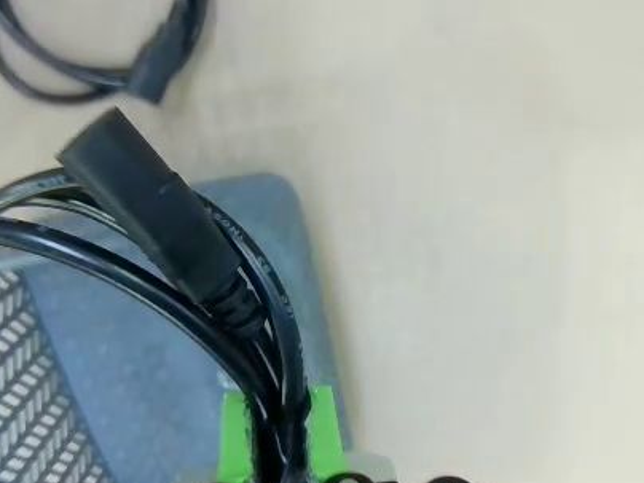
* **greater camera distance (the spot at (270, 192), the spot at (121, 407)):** The spot at (121, 407)
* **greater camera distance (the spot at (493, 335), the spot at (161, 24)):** The spot at (493, 335)
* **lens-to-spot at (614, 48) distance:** 0.305 metres
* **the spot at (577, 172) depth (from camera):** 0.334 metres
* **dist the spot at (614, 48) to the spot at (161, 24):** 0.262 metres
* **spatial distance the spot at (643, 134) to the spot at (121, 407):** 0.412 metres
